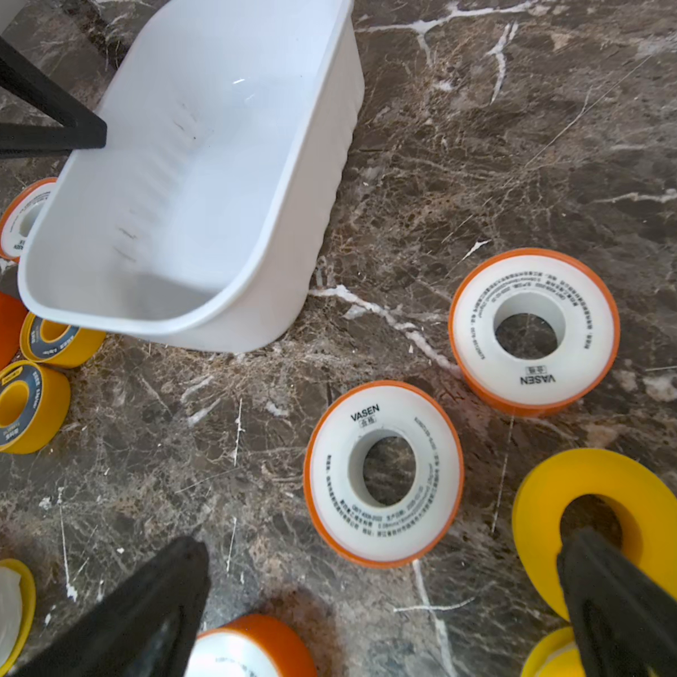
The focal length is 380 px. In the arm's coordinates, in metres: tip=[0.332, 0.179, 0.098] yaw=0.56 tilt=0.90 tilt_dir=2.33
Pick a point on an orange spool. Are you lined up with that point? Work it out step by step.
Orange spool: pixel (383, 472)
Going straight down, the gripper lands at: (423, 539)
Offset right in the image ≈ -0.022 m
Offset up in the image ≈ 0.025 m
Image right, in the arm's axes = (cos(yaw), sin(yaw)) = (cos(0.56), sin(0.56)) = (0.847, 0.531)
Image up, in the arm's axes = (-sin(yaw), cos(yaw)) = (-0.531, 0.847)
Move = offset right · image right + offset up · image up = -0.022 · (0.847, 0.531) + 0.025 · (-0.531, 0.847) = (-0.032, 0.009) m
Goal = tip + move = (0.332, 0.179) + (-0.032, 0.009) = (0.300, 0.188) m
Length of the move = √((-0.032)² + 0.009²) = 0.033 m
Lined up (within 0.02 m)? 0.033 ≥ 0.02, so no
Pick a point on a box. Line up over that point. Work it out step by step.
Box: pixel (194, 176)
Going straight down, the gripper lands at: (423, 539)
Offset right in the image ≈ -0.170 m
Offset up in the image ≈ 0.228 m
Image right, in the arm's axes = (cos(yaw), sin(yaw)) = (cos(0.56), sin(0.56)) = (0.847, 0.531)
Image up, in the arm's axes = (-sin(yaw), cos(yaw)) = (-0.531, 0.847)
Move = offset right · image right + offset up · image up = -0.170 · (0.847, 0.531) + 0.228 · (-0.531, 0.847) = (-0.265, 0.103) m
Goal = tip + move = (0.332, 0.179) + (-0.265, 0.103) = (0.067, 0.282) m
Length of the move = √((-0.265)² + 0.103²) = 0.284 m
Lined up already (within 0.02 m)? 0.284 ≥ 0.02, so no
